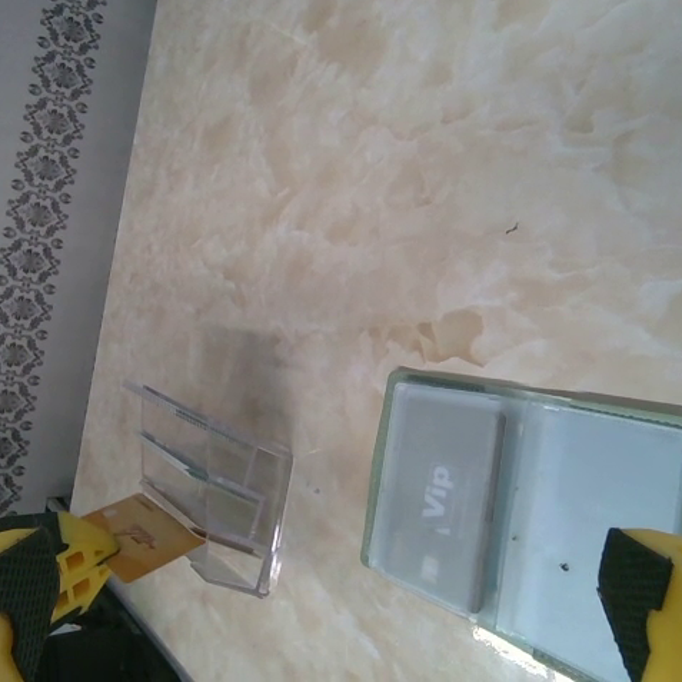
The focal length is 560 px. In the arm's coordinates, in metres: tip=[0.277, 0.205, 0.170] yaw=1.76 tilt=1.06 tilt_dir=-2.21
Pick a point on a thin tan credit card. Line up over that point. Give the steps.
Thin tan credit card: pixel (152, 539)
Spot straight below the gripper: (675, 518)
Gap right in the picture ≈ -0.278 m
Gap up in the picture ≈ -0.022 m
Picture right, in the arm's axes = (cos(yaw), sin(yaw)) = (cos(1.76), sin(1.76)) = (-0.188, 0.982)
Picture up, in the arm's axes = (-sin(yaw), cos(yaw)) = (-0.982, -0.188)
Move = gap right · picture right + gap up · picture up = -0.278 · (-0.188, 0.982) + (-0.022) · (-0.982, -0.188) = (0.074, -0.269) m
Goal = tip + move = (0.277, 0.205) + (0.074, -0.269) = (0.351, -0.064) m
Distance to move = √(0.074² + (-0.269)²) = 0.279 m
Lined up before moving (within 0.02 m)? 0.279 ≥ 0.02, so no
